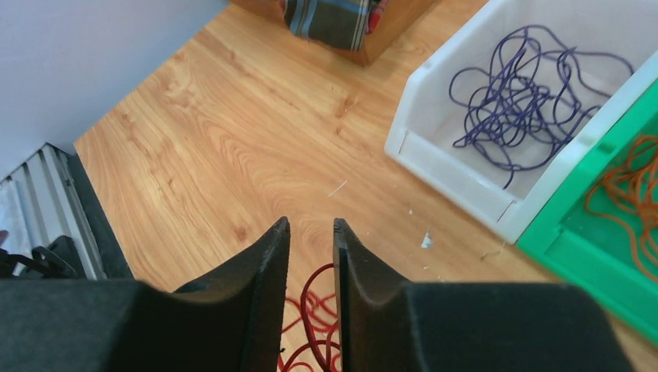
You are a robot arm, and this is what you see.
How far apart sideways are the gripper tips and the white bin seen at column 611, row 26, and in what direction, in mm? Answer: Right: 213 mm.
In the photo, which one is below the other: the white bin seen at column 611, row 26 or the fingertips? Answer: The fingertips.
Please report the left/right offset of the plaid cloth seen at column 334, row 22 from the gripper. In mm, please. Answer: Right: 13 mm.
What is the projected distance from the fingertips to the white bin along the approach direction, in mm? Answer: Around 162 mm.
